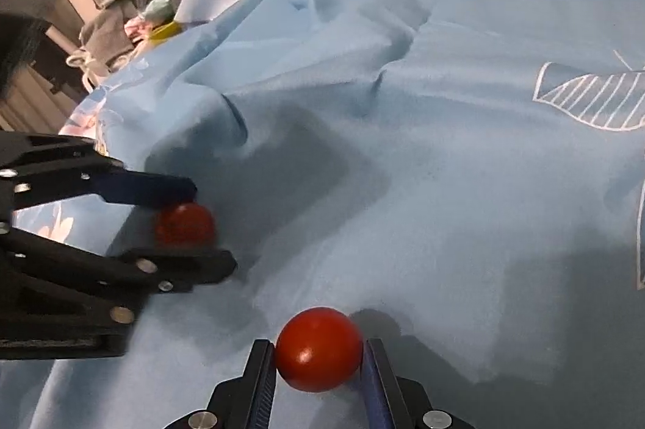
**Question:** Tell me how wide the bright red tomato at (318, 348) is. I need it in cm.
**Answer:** 2.8 centimetres

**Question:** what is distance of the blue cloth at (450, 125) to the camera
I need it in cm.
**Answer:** 17.2 centimetres

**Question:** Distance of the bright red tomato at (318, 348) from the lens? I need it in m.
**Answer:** 0.111 metres

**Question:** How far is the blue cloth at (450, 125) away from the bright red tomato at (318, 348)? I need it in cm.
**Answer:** 12.9 centimetres

